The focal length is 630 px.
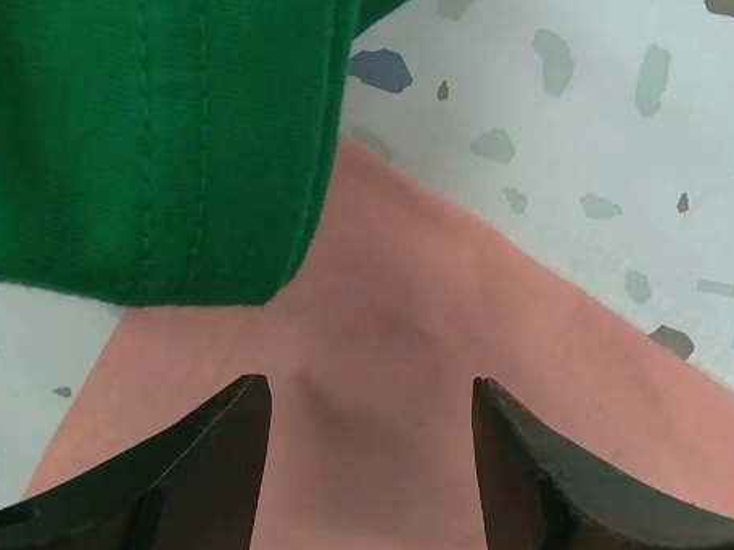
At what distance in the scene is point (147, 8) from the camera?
0.213 ft

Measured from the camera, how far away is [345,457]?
17.6cm

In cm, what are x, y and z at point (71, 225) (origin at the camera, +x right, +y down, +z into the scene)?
(-3.1, -0.5, 6.8)

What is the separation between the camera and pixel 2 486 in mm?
185

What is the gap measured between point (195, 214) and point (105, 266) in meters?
0.011

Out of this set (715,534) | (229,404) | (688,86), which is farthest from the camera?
(688,86)

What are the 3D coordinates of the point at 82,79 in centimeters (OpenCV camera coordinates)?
(-2.9, -2.0, 6.6)

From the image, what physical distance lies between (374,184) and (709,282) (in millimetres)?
96

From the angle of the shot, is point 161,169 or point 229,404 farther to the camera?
point 229,404

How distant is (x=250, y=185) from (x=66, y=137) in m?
0.020

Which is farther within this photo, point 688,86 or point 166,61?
point 688,86

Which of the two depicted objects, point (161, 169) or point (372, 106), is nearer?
point (161, 169)

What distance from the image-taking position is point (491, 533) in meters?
0.118

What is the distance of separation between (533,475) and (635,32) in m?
0.133

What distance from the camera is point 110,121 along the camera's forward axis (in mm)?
67

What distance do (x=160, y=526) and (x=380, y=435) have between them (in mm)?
101

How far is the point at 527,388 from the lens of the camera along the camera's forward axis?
0.563 ft

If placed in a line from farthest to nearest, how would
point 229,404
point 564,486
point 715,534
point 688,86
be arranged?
point 688,86 > point 229,404 > point 564,486 > point 715,534

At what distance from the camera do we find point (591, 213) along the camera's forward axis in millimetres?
169

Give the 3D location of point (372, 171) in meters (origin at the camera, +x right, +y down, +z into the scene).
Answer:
(0.002, -0.028, 0.173)

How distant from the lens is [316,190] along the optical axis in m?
0.083

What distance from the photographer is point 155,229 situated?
2.78 inches

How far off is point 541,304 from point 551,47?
0.231 feet
